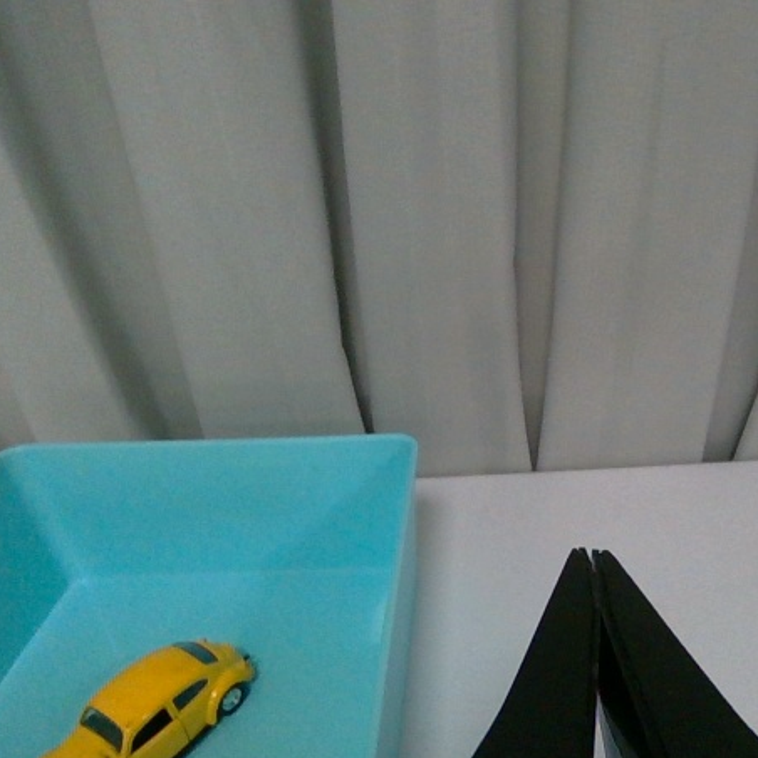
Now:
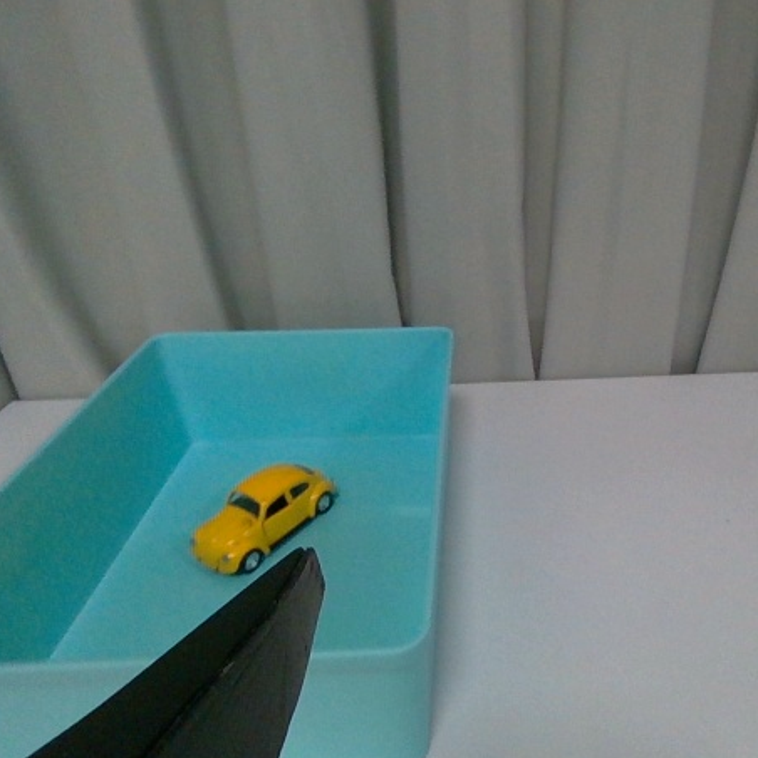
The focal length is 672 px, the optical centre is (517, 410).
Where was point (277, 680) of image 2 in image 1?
on the gripper
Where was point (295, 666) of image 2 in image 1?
on the gripper
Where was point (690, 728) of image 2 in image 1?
out of view
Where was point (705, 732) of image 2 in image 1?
out of view
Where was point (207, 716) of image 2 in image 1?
on the gripper
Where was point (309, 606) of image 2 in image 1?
on the gripper
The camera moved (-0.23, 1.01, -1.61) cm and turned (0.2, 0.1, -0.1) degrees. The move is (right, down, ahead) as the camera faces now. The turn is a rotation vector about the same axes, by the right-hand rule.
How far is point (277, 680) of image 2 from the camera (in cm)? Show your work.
Match in image 1: it moves with the camera, so can't triangulate
Depth by eye ~ 8.7 cm
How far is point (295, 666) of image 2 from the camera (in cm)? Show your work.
Match in image 1: it moves with the camera, so can't triangulate
Depth by eye ~ 9.0 cm
